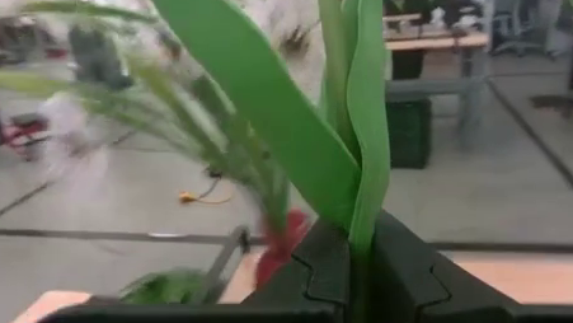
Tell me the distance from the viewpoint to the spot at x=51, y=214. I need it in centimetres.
Approx. 276.0 centimetres
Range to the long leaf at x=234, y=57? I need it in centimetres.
Approx. 8.9 centimetres
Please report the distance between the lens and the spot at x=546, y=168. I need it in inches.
Approx. 101.4 inches
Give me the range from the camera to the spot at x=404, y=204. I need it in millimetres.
Approx. 2395 millimetres
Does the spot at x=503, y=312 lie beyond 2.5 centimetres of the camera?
Yes
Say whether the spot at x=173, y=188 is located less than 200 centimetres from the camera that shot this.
No
